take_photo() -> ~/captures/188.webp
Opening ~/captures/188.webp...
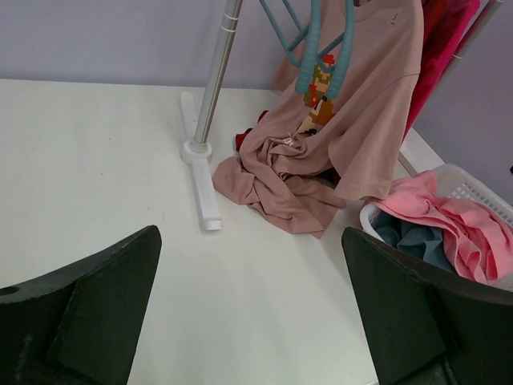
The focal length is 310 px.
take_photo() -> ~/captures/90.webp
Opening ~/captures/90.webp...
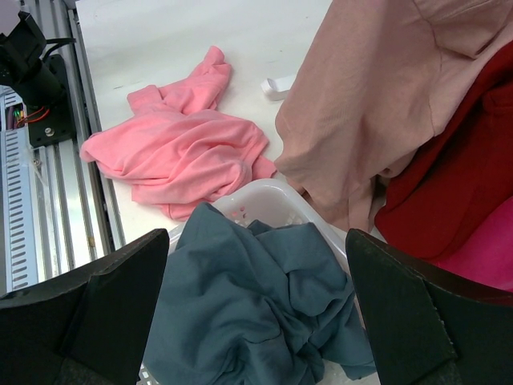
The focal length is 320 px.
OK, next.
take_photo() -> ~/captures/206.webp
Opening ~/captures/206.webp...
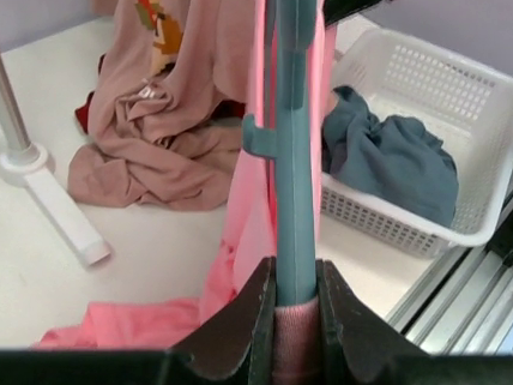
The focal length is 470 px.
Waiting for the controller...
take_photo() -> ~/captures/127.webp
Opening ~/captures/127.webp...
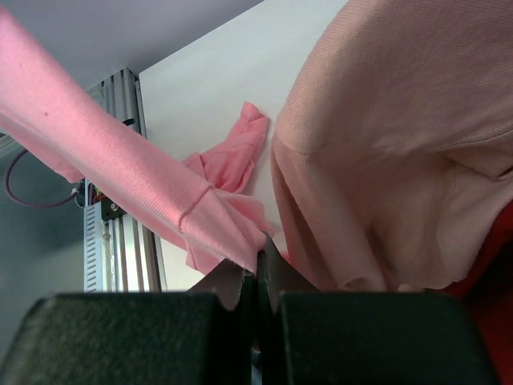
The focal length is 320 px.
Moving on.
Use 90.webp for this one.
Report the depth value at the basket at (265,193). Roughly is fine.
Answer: 34 cm
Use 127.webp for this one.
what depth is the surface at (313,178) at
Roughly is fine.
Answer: 13 cm
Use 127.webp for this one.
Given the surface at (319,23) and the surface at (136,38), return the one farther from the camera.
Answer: the surface at (136,38)
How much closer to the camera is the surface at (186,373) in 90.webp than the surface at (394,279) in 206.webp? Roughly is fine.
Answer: 29 cm
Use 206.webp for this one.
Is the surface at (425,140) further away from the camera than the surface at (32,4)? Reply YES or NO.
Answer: NO
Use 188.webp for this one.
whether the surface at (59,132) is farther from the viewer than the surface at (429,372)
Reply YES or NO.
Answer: YES
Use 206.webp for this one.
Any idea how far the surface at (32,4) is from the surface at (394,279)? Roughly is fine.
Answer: 70 cm
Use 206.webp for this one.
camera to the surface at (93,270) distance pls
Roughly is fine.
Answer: 55 cm
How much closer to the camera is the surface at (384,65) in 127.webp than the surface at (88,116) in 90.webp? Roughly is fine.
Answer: 43 cm
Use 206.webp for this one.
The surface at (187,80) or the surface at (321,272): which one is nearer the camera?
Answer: the surface at (321,272)
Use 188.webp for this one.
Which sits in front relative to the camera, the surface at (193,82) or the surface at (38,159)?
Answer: the surface at (38,159)
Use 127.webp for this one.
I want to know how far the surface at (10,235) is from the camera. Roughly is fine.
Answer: 66 cm
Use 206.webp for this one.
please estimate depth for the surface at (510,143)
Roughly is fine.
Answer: 58 cm
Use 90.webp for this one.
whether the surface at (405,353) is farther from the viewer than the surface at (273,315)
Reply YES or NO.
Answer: NO
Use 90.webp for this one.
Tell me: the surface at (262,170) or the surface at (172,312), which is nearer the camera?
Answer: the surface at (172,312)
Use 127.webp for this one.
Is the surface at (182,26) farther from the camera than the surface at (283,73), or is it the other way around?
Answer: the surface at (182,26)
